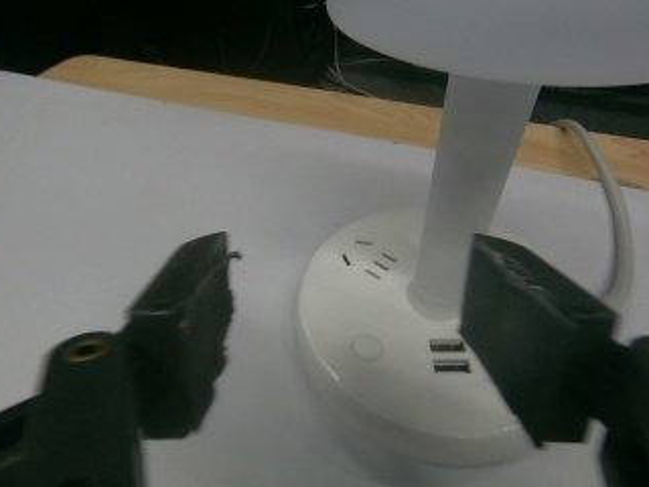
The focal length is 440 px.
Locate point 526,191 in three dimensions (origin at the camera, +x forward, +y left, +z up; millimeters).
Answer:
(281, -126, 32)

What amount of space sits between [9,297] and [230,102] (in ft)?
0.814

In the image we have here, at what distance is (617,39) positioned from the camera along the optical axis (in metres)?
0.074

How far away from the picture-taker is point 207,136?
0.328 metres

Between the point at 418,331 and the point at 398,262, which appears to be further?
the point at 398,262

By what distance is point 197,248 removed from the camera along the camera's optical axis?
95 millimetres

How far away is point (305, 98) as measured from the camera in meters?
0.402

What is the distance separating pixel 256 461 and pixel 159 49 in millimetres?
1232

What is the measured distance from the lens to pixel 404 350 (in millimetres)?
167

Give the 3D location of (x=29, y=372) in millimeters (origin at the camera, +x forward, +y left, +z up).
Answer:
(192, 134, -59)

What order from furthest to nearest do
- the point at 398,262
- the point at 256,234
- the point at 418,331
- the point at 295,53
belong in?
the point at 295,53, the point at 256,234, the point at 398,262, the point at 418,331

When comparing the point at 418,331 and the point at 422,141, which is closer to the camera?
the point at 418,331

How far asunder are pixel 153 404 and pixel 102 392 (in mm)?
18

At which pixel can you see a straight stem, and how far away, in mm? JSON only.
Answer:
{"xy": [475, 183], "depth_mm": 134}

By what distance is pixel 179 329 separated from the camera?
7.1 cm

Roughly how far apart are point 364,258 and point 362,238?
0.53 inches

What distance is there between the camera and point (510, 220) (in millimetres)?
263

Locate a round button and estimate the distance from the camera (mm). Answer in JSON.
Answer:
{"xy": [368, 345], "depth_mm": 169}

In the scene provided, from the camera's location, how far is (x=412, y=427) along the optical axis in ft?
0.493
